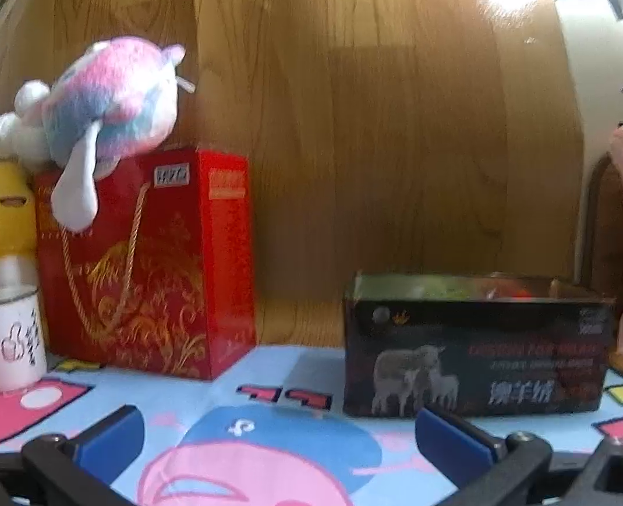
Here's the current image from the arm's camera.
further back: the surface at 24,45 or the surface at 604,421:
The surface at 24,45.
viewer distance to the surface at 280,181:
0.451m.
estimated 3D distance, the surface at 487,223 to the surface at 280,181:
0.220m.
